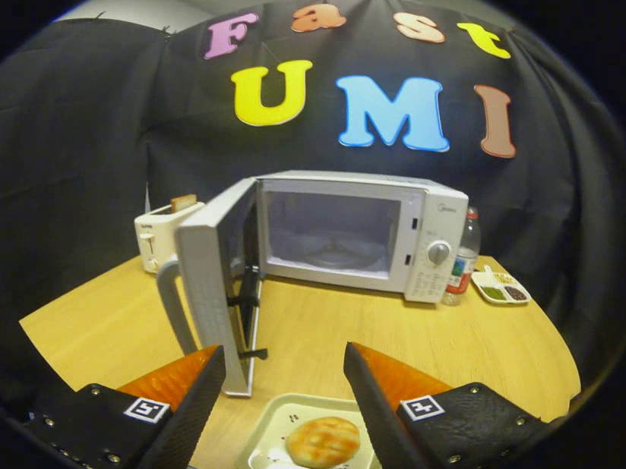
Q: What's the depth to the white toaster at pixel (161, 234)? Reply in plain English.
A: The camera depth at the white toaster at pixel (161, 234) is 19.4 inches.
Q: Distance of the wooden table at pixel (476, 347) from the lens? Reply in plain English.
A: The estimated depth of the wooden table at pixel (476, 347) from the camera is 11.8 inches.
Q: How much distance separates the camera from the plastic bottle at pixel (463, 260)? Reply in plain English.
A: The distance between the camera and the plastic bottle at pixel (463, 260) comes out to 16.2 inches.
